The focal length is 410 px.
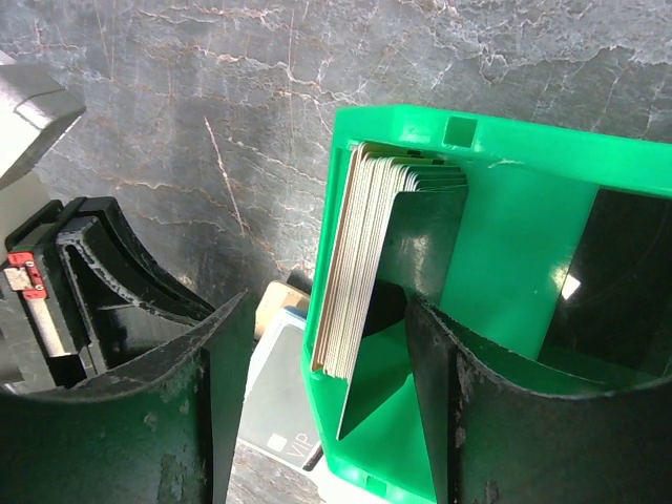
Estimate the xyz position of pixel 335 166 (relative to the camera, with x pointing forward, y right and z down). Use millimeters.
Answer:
(127, 0, -27)

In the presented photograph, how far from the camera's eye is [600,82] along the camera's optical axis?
15.0cm

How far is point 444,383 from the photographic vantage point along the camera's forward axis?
0.095m

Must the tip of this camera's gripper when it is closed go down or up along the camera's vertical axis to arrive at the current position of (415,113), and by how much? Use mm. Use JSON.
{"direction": "up", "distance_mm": 53}

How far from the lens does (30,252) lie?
14.8cm

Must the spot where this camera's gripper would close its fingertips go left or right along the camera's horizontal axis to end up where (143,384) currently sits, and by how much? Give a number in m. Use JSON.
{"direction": "left", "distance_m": 0.032}

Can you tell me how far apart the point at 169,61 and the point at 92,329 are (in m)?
0.151

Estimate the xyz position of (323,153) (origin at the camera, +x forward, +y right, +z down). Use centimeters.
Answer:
(20.2, -0.5, -4.9)

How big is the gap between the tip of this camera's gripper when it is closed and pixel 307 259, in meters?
0.073

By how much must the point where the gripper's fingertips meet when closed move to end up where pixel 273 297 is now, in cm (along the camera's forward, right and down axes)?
(6.7, -3.0, 0.6)

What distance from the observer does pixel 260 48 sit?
0.204 meters

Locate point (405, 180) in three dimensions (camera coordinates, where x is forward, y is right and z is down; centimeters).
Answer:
(11.2, 2.0, -2.0)

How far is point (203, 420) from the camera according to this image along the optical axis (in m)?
0.088

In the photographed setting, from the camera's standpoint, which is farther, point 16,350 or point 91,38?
point 91,38

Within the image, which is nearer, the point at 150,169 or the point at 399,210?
the point at 399,210

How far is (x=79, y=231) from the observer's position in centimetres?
16.2

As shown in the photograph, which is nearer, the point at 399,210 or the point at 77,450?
the point at 77,450

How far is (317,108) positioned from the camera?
0.651ft

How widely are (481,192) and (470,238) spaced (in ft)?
0.065

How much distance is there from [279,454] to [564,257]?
18.5 cm

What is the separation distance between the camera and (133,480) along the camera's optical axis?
6.3 centimetres

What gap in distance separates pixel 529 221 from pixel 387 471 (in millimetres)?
107

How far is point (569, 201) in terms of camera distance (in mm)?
155

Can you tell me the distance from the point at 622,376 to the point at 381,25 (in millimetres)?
176

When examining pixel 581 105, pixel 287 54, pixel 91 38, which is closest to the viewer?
pixel 581 105

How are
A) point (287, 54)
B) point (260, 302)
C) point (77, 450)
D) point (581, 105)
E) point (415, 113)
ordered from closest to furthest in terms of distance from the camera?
point (77, 450) → point (415, 113) → point (581, 105) → point (287, 54) → point (260, 302)

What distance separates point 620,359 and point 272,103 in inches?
7.61
